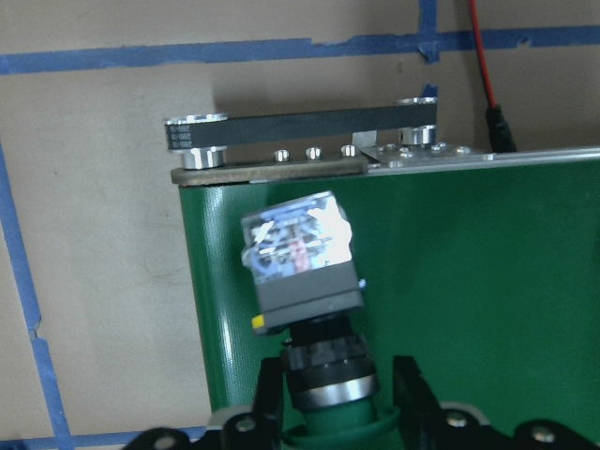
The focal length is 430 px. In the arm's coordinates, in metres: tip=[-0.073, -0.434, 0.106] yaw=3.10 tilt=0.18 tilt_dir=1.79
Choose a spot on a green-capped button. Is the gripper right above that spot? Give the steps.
Green-capped button: at (310, 310)
Spot straight below the gripper: (336, 382)
Error right in the image ≈ -0.010 m
Error up in the image ≈ 0.033 m
Image right, in the arm's axes = (cos(yaw), sin(yaw)) = (cos(3.10), sin(3.10)) = (-0.999, 0.042)
Image up, in the arm's axes = (-sin(yaw), cos(yaw)) = (-0.042, -0.999)
Move = error right · image right + error up · image up = -0.010 · (-0.999, 0.042) + 0.033 · (-0.042, -0.999) = (0.009, -0.033) m
Goal = tip + move = (-0.073, -0.434) + (0.009, -0.033) = (-0.064, -0.467) m
Length of the move = √(0.009² + (-0.033)²) = 0.034 m
Lined up (within 0.02 m)? 0.034 ≥ 0.02, so no
